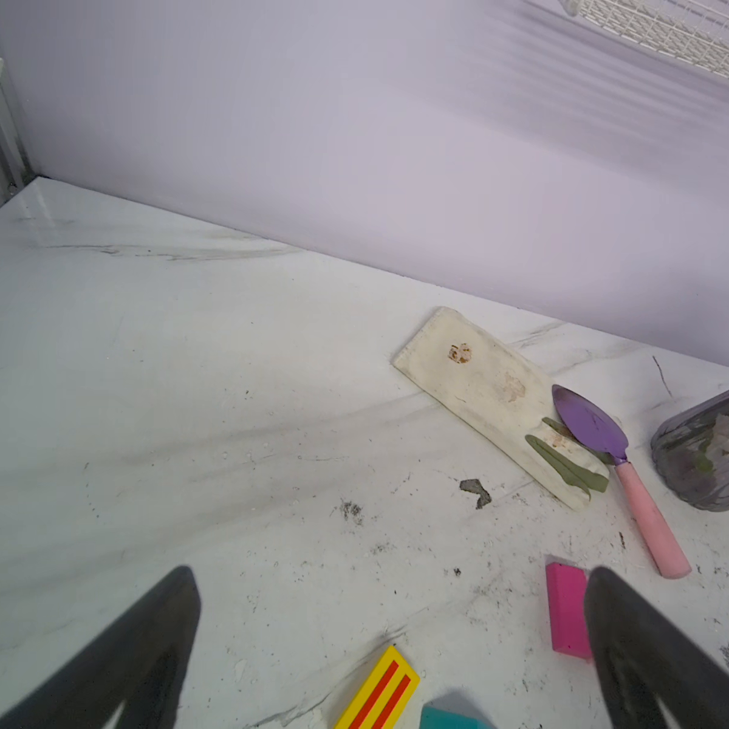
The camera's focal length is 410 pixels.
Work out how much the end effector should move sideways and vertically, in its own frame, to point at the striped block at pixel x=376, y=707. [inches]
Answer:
The alignment correction needed for the striped block at pixel x=376, y=707 in the gripper's frame is 0.4 in to the left and 8.4 in down.
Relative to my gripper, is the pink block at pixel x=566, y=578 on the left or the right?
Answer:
It's right for the pink block at pixel x=566, y=578.
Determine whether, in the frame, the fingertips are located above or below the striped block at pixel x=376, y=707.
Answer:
The fingertips appear above the striped block at pixel x=376, y=707 in the frame.
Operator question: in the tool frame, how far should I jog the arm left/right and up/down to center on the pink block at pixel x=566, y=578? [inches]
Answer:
In the gripper frame, pointing the fingers straight at the pink block at pixel x=566, y=578 calls for a shift of 5.8 in to the right and 8.8 in down.
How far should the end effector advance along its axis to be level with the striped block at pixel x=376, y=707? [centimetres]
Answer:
About 7.8 cm, forward only.
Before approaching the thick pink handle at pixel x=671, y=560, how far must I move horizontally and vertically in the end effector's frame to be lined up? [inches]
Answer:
The gripper should go 10.1 in to the right and 9.4 in down.
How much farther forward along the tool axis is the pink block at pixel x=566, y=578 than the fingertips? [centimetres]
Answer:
The pink block at pixel x=566, y=578 is 17.0 cm ahead.
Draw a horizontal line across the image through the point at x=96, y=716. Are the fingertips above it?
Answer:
Yes.
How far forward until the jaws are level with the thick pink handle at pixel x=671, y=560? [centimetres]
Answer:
19.6 cm or so.
